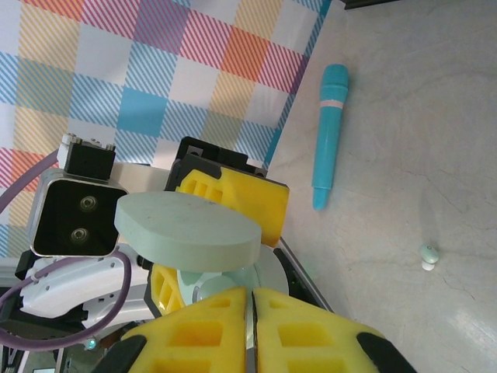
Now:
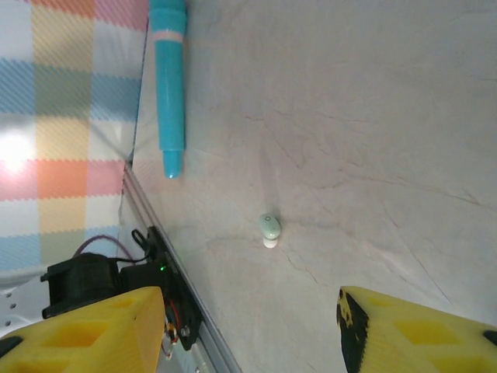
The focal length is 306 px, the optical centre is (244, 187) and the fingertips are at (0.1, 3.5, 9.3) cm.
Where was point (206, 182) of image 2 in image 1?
[353, 216]
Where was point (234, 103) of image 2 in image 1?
[394, 160]
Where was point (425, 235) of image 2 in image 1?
out of view
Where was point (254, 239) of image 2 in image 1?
[406, 264]
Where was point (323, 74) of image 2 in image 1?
[492, 150]
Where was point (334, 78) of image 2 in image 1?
out of view
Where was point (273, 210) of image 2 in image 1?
[431, 242]
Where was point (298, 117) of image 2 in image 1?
[464, 177]
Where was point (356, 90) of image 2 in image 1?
out of view
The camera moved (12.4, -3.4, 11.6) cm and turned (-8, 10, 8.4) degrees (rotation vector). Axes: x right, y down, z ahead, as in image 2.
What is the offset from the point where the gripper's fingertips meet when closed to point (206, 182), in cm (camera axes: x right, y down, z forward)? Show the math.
In image 1: (353, 216)
Lens distortion: small
Without the rotation = (353, 216) rotated by (8, -10, -8.4) degrees = (296, 161)
Parallax in x = 296 - 206 = 90 px
Pixels from centre = 296 - 244 = 52 px
Depth = (focal length * move right - pixels from centre * move ahead) / parallax = (306 * 12.4 - 52 * 11.6) / 90 = (3794.4 - 603.2) / 90 = 3191.2 / 90 = 35.5 cm
Right of the camera = (x - centre x) * depth / focal length = (206 - 244) * 35.5 / 306 = -4.4 cm
Down from the camera = (y - centre y) * depth / focal length = (182 - 187) * 35.5 / 306 = -0.6 cm
Offset = (right, down, depth) - fingertips = (-4.4, -0.6, 35.5) - (0.1, 3.5, 9.3) = (-4.5, -4.1, 26.2) cm
Between the fingers? no
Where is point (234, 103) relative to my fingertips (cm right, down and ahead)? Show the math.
In image 1: (394, 160)
Lens distortion: small
Without the rotation = (394, 160) rotated by (8, -10, -8.4) degrees = (327, 102)
Parallax in x = 327 - 234 = 93 px
Pixels from centre = 327 - 244 = 83 px
Depth = (focal length * move right - pixels from centre * move ahead) / parallax = (306 * 12.4 - 83 * 11.6) / 93 = (3794.4 - 962.8) / 93 = 2831.6 / 93 = 30.4 cm
Right of the camera = (x - centre x) * depth / focal length = (234 - 244) * 30.4 / 306 = -1.0 cm
Down from the camera = (y - centre y) * depth / focal length = (103 - 187) * 30.4 / 306 = -8.3 cm
Offset = (right, down, depth) - fingertips = (-1.0, -8.3, 30.4) - (0.1, 3.5, 9.3) = (-1.1, -11.8, 21.1) cm
Between the fingers? no
